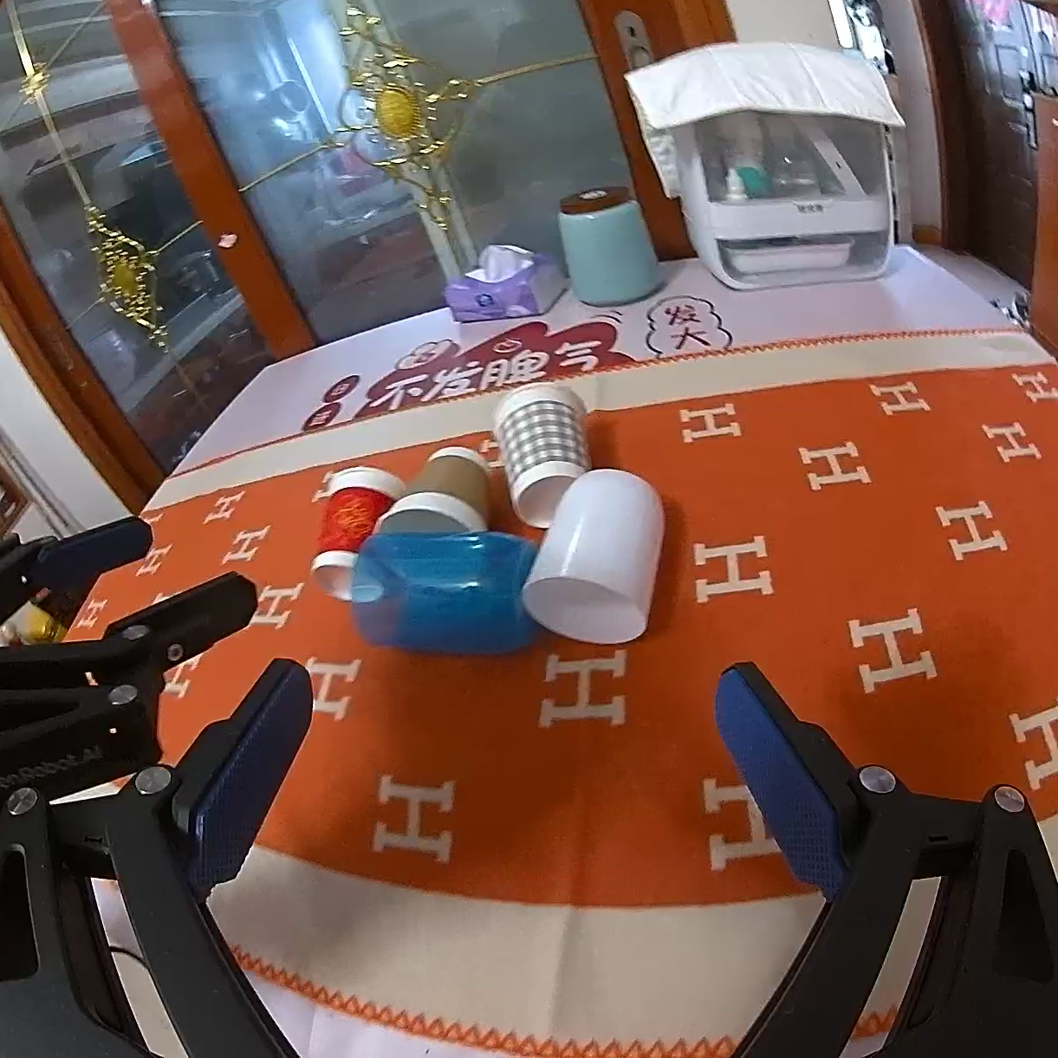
Test: the white cup seen at x=588, y=587 width greater than 1 in?
(A) No
(B) Yes
(B) Yes
Grasp planning: width of the blue plastic cup seen at x=435, y=594?
(A) 5.4 in
(B) 1.5 in
(C) 0.8 in
(D) 2.8 in
(D) 2.8 in
Guess the length of the white cup seen at x=588, y=587.
(A) 4.0 in
(B) 2.8 in
(A) 4.0 in
Depth reading at the white cup seen at x=588, y=587?
(A) 2.9 in
(B) 10.5 in
(C) 5.6 in
(B) 10.5 in
